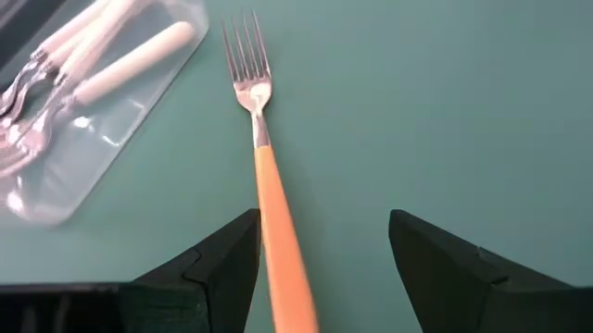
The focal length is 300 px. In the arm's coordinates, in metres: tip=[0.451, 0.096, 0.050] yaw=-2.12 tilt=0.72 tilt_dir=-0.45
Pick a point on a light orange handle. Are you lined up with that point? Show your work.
Light orange handle: pixel (276, 222)
Going straight down, the gripper lands at: (328, 240)
Error right in the image: about -0.025 m
Error up in the image: about 0.008 m
Image right, in the arm's axes = (cos(yaw), sin(yaw)) = (cos(-2.12), sin(-2.12)) = (-0.522, -0.853)
Image up, in the arm's axes = (-sin(yaw), cos(yaw)) = (0.853, -0.522)
Move = error right * image right + error up * image up = -0.025 * (-0.522, -0.853) + 0.008 * (0.853, -0.522) = (0.020, 0.017) m
Target = tip + move = (0.451, 0.096) + (0.020, 0.017) = (0.471, 0.113) m
Distance to move = sqrt(0.020^2 + 0.017^2) = 0.026 m
Lined up (within 0.02 m)? 0.026 >= 0.02, so no
